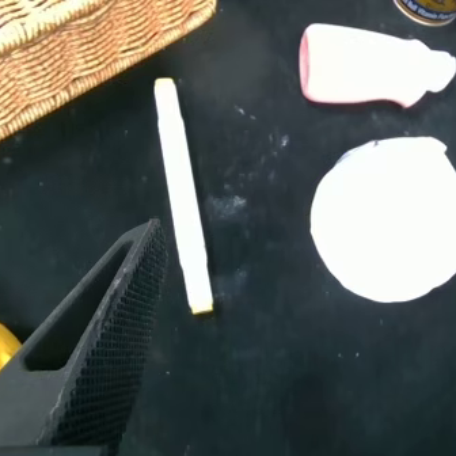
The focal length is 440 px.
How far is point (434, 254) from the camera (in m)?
0.268
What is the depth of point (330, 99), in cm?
30.2
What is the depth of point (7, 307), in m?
0.238
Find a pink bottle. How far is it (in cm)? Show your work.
Position in the image: (361, 65)
Edge pixels: (376, 99), (379, 33)
Size in the image = sqrt((379 - 376)^2 + (99 - 33)^2) = 66 px
True size: about 4.9 cm
Distance from the camera = focal length * true size / size in the image = 440 * 4.9 / 66 = 32.7 cm
